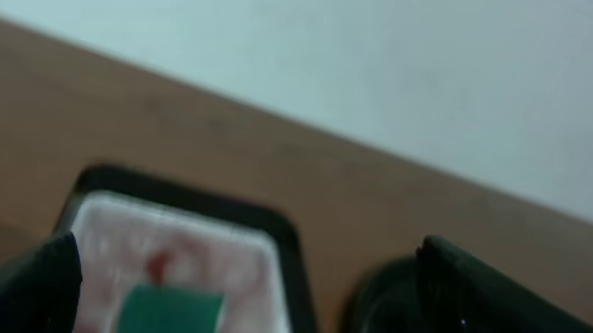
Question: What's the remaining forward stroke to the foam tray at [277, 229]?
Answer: Looks like 21 cm.

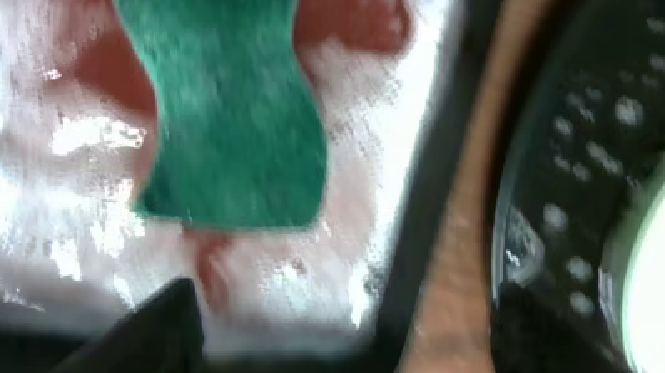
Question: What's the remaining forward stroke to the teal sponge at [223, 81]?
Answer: Looks like 10 cm.

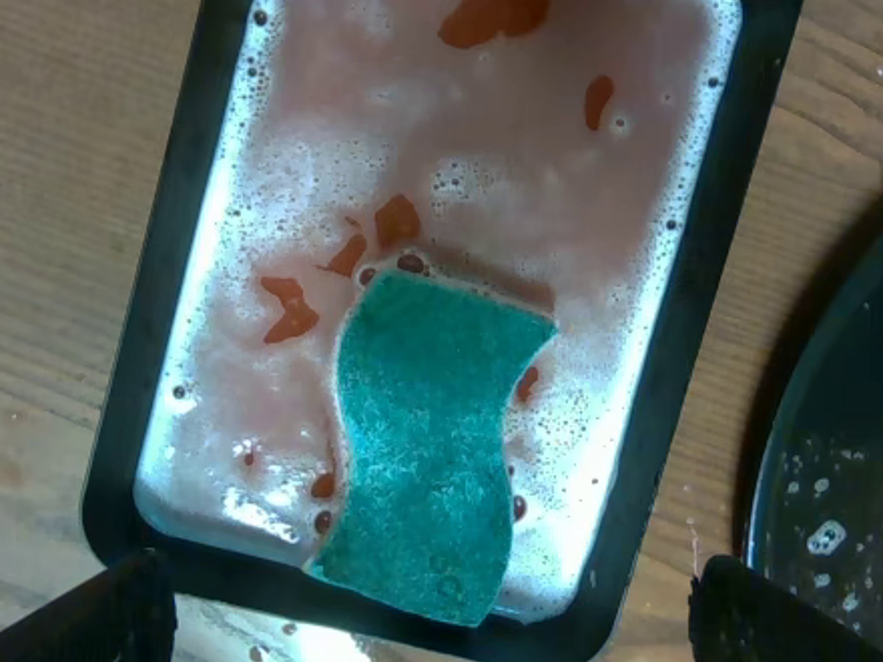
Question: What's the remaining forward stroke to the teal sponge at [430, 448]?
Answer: Looks like 12 cm.

